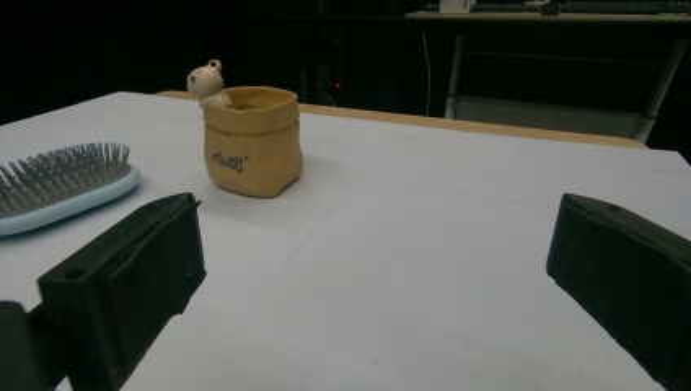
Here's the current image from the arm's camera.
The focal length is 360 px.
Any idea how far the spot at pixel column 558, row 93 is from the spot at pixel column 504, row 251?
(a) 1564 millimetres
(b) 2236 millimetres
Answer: (a)
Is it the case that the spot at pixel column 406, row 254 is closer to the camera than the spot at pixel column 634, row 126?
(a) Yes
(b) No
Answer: (a)
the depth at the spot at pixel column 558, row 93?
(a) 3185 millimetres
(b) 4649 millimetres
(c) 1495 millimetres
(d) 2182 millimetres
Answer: (c)
